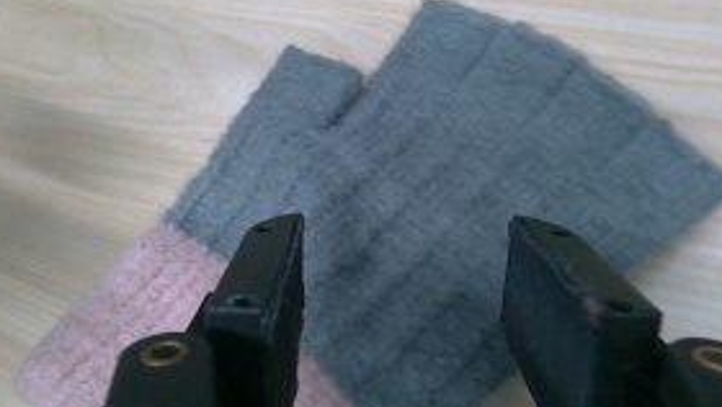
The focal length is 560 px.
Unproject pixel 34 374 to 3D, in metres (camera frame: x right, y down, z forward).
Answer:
(-0.084, 0.044, 0.140)

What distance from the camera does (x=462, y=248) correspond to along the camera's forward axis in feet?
0.468

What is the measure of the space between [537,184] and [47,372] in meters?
0.132

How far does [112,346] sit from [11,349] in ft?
0.234

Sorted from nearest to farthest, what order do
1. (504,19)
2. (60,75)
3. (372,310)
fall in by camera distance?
(372,310) < (504,19) < (60,75)

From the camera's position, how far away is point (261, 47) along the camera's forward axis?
0.197 metres

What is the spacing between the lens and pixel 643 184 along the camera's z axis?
0.140m

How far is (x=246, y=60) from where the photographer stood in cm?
19.7

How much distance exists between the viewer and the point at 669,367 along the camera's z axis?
0.065m

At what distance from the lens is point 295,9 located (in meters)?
0.199

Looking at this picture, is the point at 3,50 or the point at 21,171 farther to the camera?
the point at 3,50

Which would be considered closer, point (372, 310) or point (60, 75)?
point (372, 310)

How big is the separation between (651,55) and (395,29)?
0.076 meters

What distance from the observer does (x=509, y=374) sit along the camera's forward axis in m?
0.129

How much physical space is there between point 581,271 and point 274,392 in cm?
4.6

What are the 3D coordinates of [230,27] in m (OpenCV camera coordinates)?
(-0.047, -0.064, 0.204)

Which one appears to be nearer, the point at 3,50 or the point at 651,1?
the point at 651,1

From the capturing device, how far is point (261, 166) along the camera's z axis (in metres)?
0.164

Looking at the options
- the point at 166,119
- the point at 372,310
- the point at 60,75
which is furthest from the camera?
the point at 60,75

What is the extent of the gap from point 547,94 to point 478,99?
1.8 centimetres

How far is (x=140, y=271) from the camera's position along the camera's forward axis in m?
0.150

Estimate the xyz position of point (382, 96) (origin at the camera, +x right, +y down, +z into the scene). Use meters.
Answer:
(0.006, -0.032, 0.166)

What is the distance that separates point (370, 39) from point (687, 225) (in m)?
0.108
